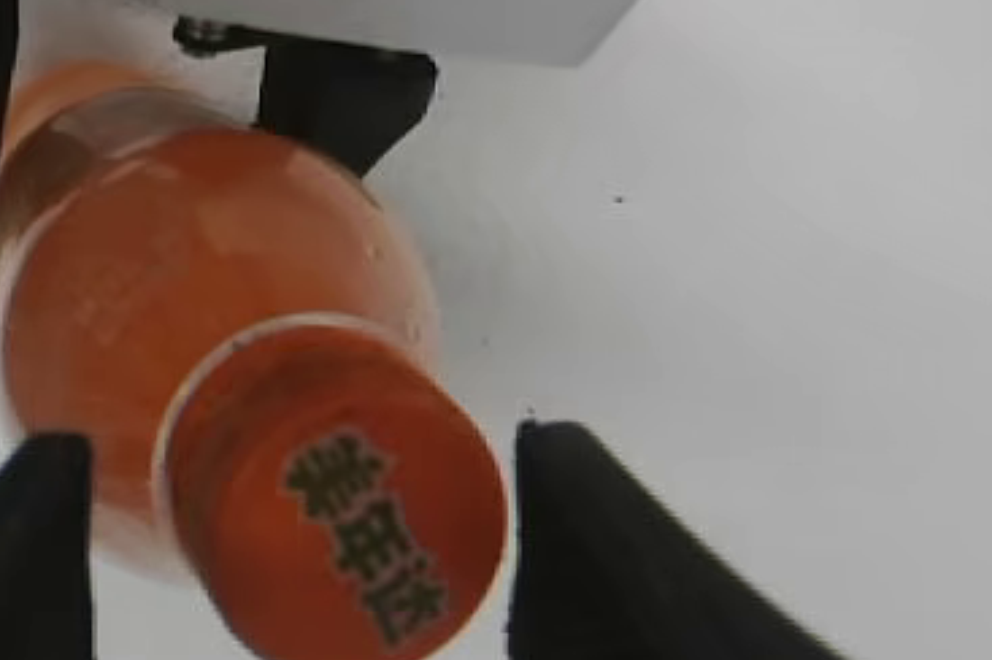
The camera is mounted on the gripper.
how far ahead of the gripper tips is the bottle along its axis Approx. 0.022 meters
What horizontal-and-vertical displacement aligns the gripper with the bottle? Left 0.010 meters and up 0.012 meters
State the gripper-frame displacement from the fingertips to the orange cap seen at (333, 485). Right 0.002 meters, up 0.009 meters and back 0.005 meters
